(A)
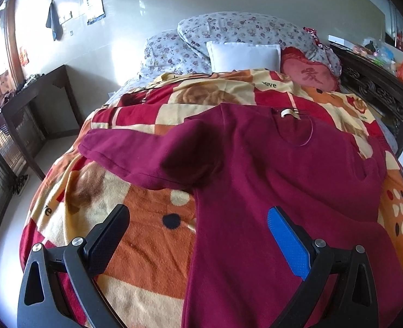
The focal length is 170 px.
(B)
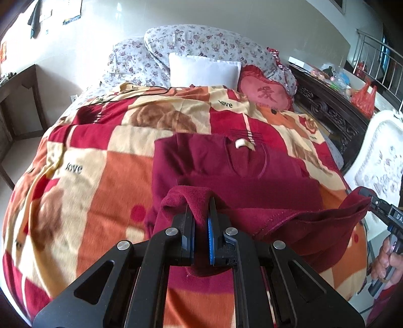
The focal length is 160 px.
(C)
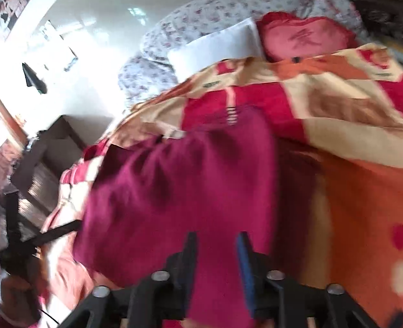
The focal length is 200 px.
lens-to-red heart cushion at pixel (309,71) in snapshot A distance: 690 millimeters.
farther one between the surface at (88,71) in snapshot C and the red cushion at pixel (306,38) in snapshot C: The surface at (88,71) in snapshot C.
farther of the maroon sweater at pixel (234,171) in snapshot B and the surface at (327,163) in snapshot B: The surface at (327,163) in snapshot B.
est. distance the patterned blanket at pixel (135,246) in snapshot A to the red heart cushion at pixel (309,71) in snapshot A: 1066 millimeters.
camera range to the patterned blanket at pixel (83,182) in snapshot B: 240 millimeters.
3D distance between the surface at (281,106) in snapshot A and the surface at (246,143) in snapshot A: 268 millimeters.
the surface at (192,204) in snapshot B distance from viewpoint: 99 millimeters.
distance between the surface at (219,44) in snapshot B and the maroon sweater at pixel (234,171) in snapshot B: 835 millimeters.
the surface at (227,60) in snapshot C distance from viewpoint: 556 millimeters.
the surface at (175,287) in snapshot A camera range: 168 millimeters.
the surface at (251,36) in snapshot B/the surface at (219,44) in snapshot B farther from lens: The surface at (251,36) in snapshot B.
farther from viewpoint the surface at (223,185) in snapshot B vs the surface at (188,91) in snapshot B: The surface at (188,91) in snapshot B.
